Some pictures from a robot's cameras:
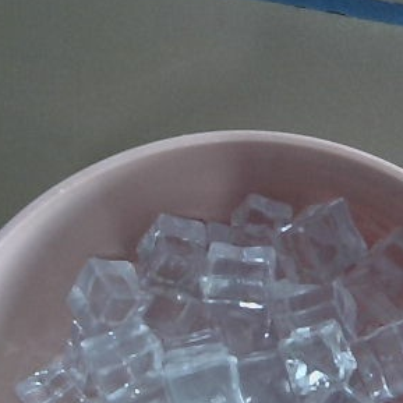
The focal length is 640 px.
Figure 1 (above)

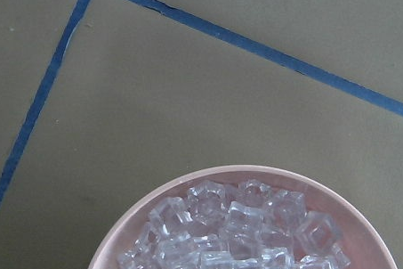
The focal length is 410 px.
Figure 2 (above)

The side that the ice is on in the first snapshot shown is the right.
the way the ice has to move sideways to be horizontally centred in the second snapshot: left.
